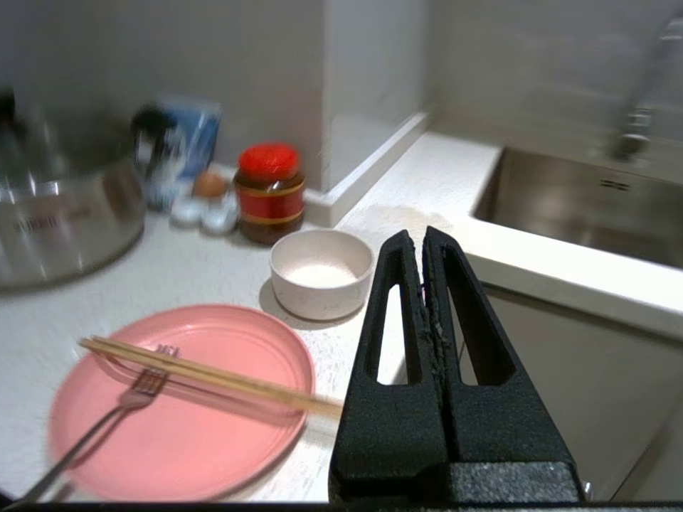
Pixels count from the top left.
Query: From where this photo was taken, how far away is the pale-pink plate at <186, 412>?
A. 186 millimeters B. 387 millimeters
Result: B
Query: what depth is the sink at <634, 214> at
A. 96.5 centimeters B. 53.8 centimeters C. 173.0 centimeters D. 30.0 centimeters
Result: A
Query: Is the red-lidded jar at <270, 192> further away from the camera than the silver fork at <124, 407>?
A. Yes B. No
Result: A
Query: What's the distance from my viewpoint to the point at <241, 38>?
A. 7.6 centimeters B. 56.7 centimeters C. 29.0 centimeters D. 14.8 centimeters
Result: B
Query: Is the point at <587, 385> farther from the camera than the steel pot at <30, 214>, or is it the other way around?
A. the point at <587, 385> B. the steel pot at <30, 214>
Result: A
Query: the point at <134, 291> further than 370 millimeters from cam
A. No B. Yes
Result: B
